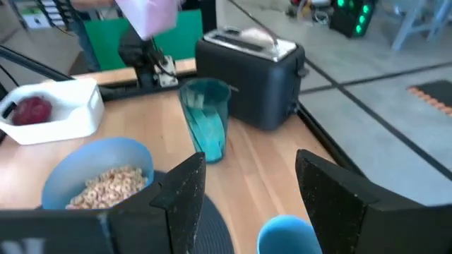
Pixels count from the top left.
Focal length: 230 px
[request] Suppose you tipped the photo onto its side so its top edge faced right. Which of the black toaster or the green tumbler would sit nearer the right edge?
[reply] the black toaster
[request] Should a hand pushing the green tumbler toward the gripper rest on its left side, camera's view?
[reply] yes
[request] Which direction, left or right, do you sweep the green tumbler to get it closer to the gripper, as the camera sees it?
[reply] right
